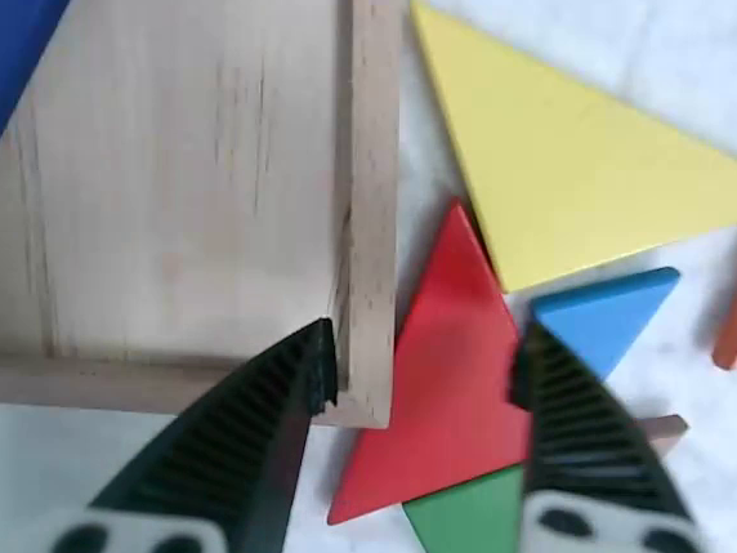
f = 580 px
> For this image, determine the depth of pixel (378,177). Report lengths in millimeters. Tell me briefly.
Estimated at 131mm.
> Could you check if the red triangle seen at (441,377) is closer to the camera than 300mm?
Yes
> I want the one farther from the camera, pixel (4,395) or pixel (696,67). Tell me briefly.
My answer is pixel (4,395).
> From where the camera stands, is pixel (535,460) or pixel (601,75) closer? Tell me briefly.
Pixel (535,460) is closer to the camera.
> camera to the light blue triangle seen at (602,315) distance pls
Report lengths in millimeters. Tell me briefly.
The camera is 135mm from the light blue triangle seen at (602,315).
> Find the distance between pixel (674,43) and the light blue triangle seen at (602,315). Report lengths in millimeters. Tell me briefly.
Roughly 63mm.
